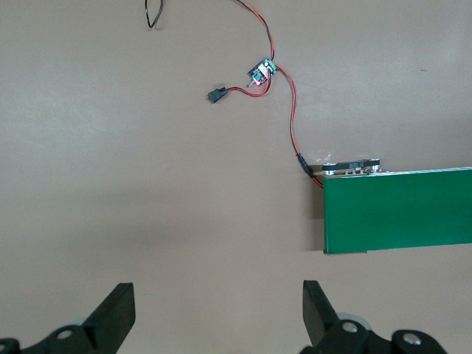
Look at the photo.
the small circuit board aperture needed (millimetres) = 34
camera range to the black connector @ [217, 94] (millimetres) = 564
